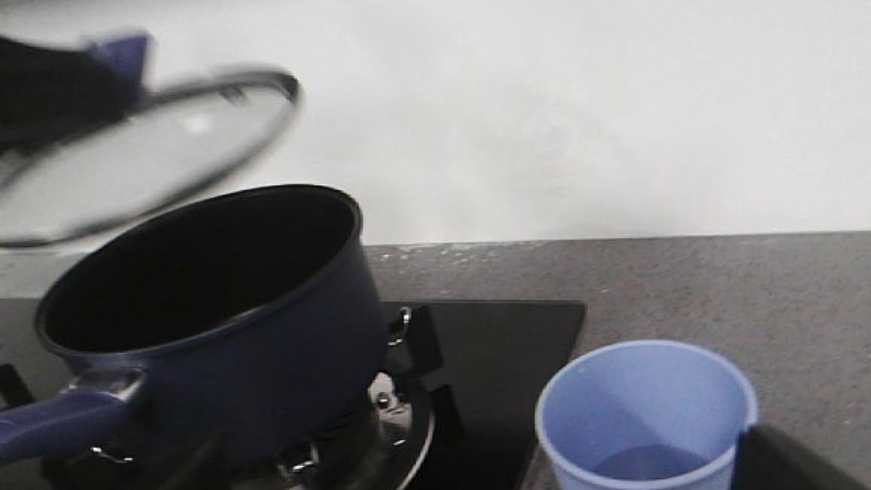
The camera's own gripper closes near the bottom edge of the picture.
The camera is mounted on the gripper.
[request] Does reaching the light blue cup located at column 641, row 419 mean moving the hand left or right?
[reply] right
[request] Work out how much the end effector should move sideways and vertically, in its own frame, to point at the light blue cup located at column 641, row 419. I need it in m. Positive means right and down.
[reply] [0.068, 0.097]
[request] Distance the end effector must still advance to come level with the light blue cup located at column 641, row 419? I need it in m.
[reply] 0.180
